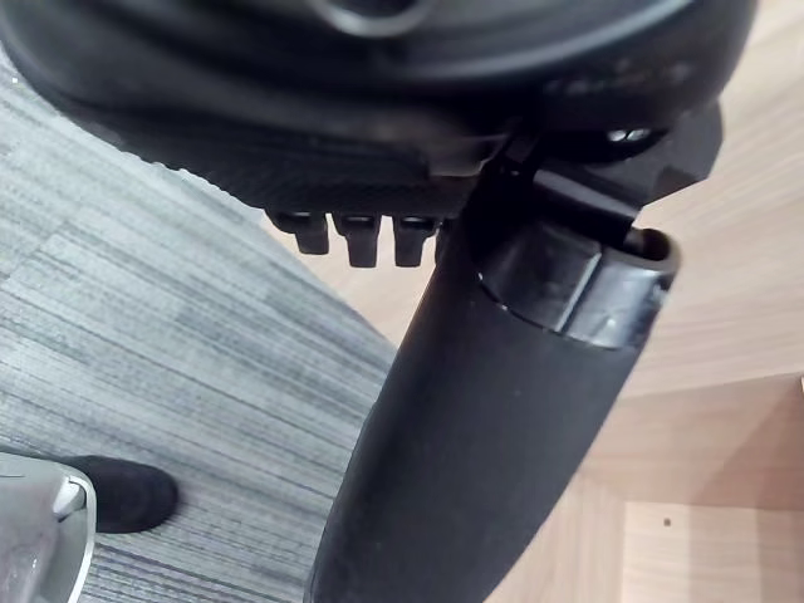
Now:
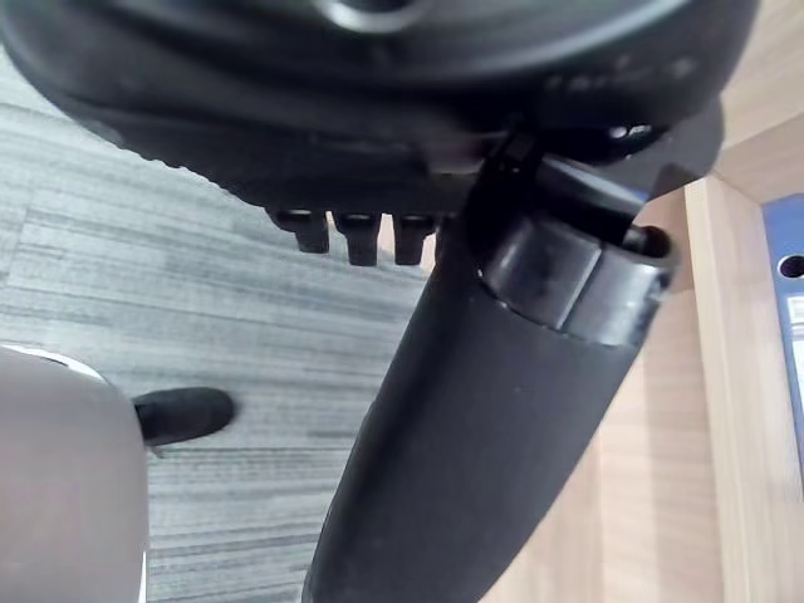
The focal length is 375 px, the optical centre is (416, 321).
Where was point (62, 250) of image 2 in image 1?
[78, 270]
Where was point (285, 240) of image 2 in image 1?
[311, 323]
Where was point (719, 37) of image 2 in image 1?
on the gripper
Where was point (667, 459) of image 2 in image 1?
out of view
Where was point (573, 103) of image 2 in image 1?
on the gripper
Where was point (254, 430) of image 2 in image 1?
[189, 542]
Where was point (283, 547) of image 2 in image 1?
out of view
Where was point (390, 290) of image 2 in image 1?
hidden
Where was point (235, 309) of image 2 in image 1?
[230, 383]
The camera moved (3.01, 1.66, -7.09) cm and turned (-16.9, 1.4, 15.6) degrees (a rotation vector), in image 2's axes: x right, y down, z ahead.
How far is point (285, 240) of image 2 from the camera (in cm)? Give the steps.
In image 1: (311, 323)
Lens distortion: small
Corrected for the turn = (311, 323) rotated by (16.9, -1.4, -15.6) degrees = (287, 242)
Disparity in x = 287 - 285 = 2 px, too small to triangulate
Depth ~ 61.6 cm
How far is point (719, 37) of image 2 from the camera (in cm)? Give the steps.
In image 1: it moves with the camera, so can't triangulate
Depth ~ 3.9 cm
